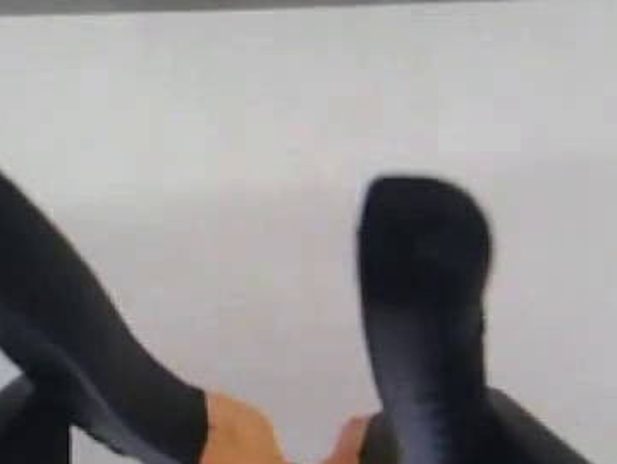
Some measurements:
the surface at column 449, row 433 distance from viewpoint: 0.093 meters
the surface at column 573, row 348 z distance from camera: 0.284 meters
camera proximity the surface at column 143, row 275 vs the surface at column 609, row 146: the surface at column 143, row 275
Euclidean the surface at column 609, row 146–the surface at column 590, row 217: 0.022 meters
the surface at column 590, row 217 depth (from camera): 0.274 meters
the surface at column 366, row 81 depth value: 0.238 meters
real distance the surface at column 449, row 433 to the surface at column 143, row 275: 0.150 meters
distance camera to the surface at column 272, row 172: 0.236 meters
